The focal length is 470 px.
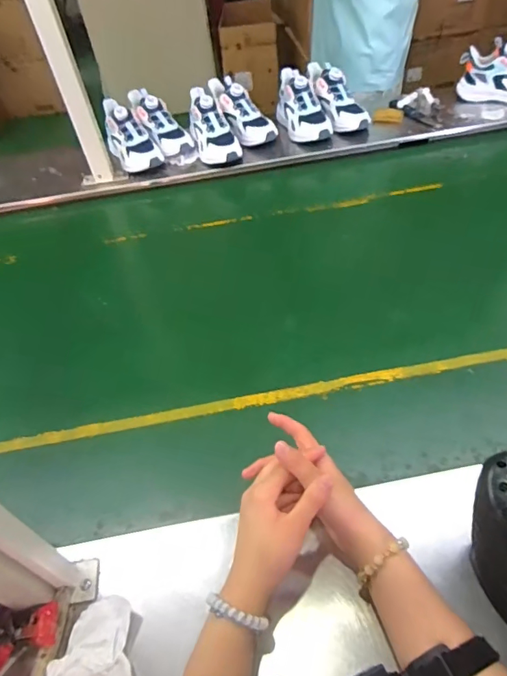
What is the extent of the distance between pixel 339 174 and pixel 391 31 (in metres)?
0.403

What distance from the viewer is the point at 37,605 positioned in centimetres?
44.1

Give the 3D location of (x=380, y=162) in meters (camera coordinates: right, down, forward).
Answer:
(0.301, -0.411, 1.109)

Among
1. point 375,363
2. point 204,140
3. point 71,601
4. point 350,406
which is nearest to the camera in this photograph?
point 71,601

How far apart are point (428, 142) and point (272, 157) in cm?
36.9

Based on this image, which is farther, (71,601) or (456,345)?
(456,345)

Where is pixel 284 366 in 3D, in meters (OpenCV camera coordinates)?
(0.049, 0.046, 0.725)

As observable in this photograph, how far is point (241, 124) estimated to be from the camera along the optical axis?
110.2 cm

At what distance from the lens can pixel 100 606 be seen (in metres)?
0.446

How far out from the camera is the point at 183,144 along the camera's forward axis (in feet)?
3.622

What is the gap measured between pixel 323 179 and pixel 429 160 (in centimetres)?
24.3

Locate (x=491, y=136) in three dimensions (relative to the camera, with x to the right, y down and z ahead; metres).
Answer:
(0.554, -0.467, 1.089)

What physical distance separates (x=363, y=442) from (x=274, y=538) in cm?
22.6

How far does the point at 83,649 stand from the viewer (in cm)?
41.5

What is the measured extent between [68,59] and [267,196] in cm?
48.2

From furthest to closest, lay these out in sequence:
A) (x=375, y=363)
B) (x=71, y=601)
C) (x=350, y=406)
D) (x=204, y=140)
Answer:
(x=204, y=140) > (x=375, y=363) > (x=350, y=406) > (x=71, y=601)

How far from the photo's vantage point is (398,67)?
49.94 inches

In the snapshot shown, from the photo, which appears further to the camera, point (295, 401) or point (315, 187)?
point (315, 187)

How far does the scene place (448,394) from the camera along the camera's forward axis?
610 mm

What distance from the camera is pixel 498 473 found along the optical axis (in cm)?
37.5

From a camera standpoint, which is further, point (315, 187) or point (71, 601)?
point (315, 187)

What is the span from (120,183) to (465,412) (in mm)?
895

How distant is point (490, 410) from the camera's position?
1.933ft
